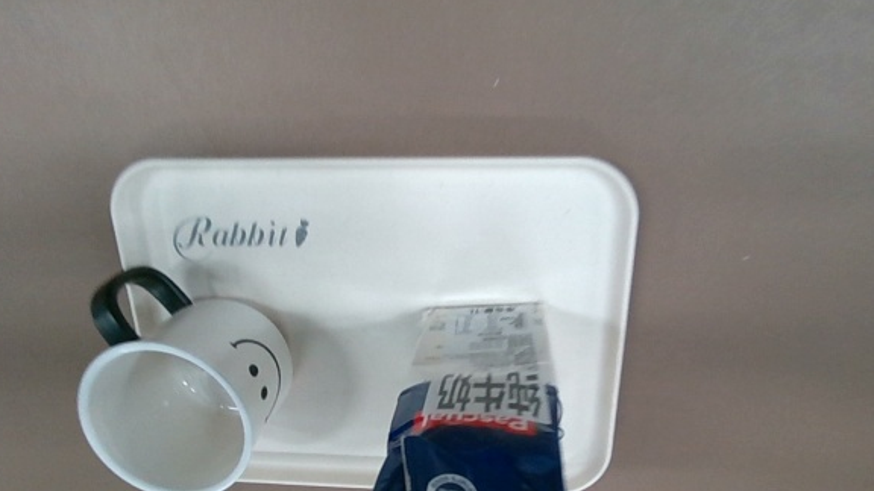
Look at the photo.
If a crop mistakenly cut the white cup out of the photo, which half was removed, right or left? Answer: left
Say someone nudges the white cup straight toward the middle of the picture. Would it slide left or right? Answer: right
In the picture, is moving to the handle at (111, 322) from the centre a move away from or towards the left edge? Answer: towards
